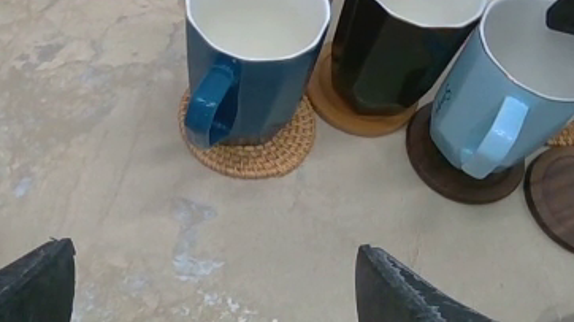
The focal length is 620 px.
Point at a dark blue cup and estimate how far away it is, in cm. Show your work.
Location: (257, 10)
Edge pixels: (187, 50), (319, 50)
Apparent size = 319 − 187 = 132 px
Actual size ≈ 7.4 cm
Depth = focal length × actual size / apparent size = 620 × 7.4 / 132 = 34.8 cm
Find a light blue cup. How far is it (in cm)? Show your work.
Location: (511, 86)
Edge pixels: (467, 44), (554, 132)
Apparent size = √((554 − 467)² + (132 − 44)²) = 124 px
Actual size ≈ 7.2 cm
Depth = focal length × actual size / apparent size = 620 × 7.2 / 124 = 36.0 cm
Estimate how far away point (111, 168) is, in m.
0.42
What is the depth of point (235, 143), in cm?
42.7
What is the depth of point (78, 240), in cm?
39.4
